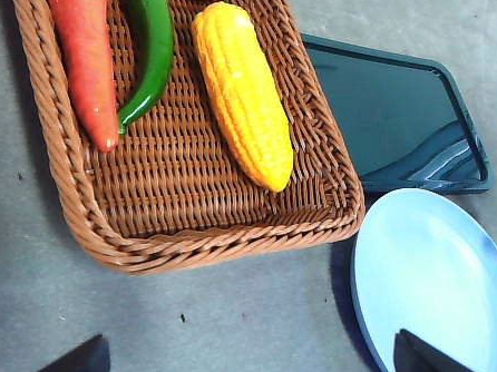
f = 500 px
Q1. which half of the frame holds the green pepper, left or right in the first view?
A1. Left

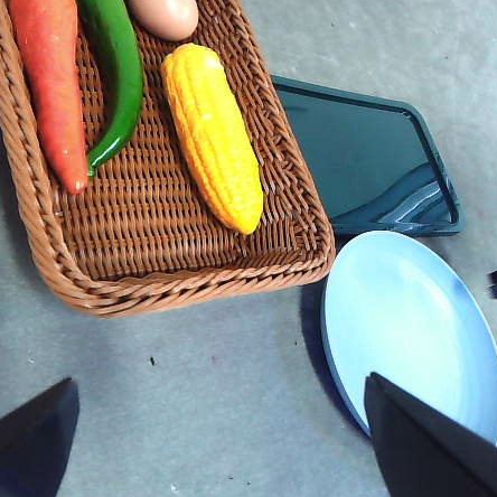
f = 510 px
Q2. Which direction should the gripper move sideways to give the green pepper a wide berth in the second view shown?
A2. Right

